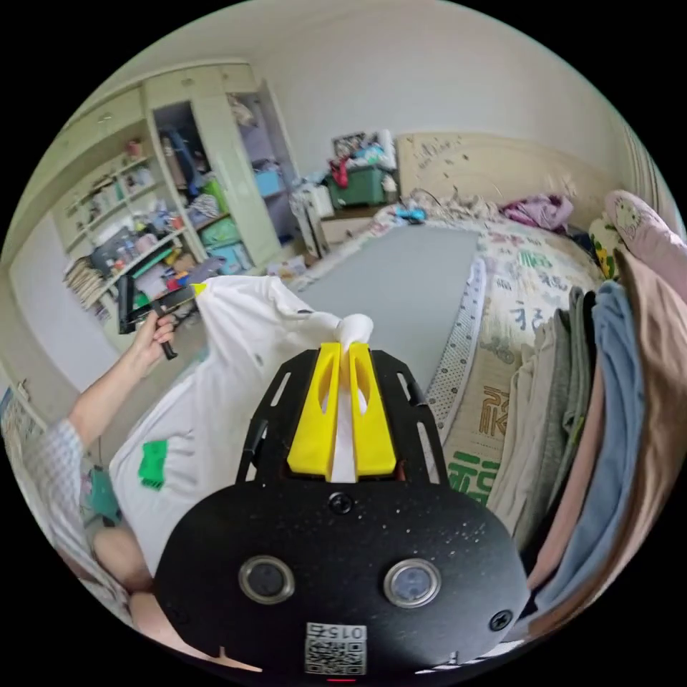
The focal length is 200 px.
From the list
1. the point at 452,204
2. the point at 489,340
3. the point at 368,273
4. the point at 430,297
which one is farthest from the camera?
the point at 452,204

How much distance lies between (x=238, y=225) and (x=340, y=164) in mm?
1426

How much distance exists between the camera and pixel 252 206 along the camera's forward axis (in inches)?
82.27

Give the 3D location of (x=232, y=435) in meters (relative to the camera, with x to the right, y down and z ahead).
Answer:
(-0.227, 0.182, 0.350)

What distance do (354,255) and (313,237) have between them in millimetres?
1513

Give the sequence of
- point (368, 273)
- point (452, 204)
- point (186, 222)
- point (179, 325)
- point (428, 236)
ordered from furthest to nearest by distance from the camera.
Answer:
point (179, 325) > point (186, 222) > point (452, 204) > point (428, 236) > point (368, 273)

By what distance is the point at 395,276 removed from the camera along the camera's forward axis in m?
0.672

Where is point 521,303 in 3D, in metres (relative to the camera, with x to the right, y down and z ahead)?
(0.538, -0.128, 0.456)

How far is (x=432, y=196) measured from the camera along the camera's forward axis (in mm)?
1265

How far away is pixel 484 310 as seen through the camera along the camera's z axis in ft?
1.537

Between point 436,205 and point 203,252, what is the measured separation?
241.9 cm

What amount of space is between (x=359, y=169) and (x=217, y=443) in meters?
2.191

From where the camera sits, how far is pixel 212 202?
1704 millimetres

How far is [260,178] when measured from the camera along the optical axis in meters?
2.022

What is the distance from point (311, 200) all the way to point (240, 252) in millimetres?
1217

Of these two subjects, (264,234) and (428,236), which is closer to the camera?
(428,236)

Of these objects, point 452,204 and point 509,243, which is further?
point 452,204

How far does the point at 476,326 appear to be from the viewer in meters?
0.434

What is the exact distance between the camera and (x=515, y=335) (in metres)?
0.386

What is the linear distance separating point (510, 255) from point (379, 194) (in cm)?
146.7

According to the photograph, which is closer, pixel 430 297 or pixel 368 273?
pixel 430 297

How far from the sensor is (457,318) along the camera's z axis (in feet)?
1.532

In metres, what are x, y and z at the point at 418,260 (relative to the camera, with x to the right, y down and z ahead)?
(0.304, -0.343, 0.734)
